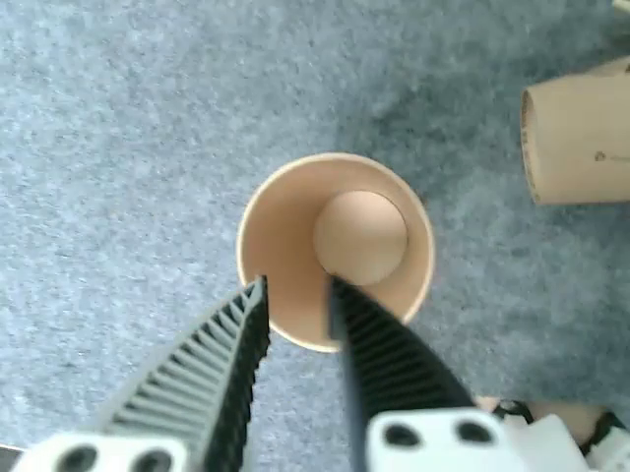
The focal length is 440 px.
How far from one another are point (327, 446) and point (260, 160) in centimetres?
17.9

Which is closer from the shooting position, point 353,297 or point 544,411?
point 353,297

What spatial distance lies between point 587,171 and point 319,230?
122 millimetres

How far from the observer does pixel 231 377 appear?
0.306 ft

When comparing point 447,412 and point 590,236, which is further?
point 590,236

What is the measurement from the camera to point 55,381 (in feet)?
0.981

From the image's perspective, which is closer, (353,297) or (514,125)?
(353,297)

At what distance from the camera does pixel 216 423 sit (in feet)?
0.267

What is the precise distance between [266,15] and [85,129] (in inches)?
4.84

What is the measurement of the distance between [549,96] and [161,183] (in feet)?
0.654

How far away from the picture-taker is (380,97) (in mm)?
228

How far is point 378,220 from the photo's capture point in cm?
22.9

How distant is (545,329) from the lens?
23.8 cm

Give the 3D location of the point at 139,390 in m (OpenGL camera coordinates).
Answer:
(-0.035, -0.030, -0.089)

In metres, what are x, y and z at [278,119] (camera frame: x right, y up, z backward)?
(-0.019, 0.064, -0.238)

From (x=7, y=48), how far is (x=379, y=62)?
21.4cm

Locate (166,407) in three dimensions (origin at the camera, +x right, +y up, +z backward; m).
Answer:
(-0.028, -0.032, -0.085)

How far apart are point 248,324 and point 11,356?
0.275 meters

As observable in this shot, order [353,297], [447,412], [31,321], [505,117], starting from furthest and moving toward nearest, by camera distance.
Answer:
[31,321]
[505,117]
[353,297]
[447,412]

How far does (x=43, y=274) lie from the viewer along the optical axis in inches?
11.14

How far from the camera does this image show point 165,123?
0.250 meters

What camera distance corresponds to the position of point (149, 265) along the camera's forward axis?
26.9 centimetres

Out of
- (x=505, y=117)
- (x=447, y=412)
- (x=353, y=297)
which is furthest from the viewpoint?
(x=505, y=117)
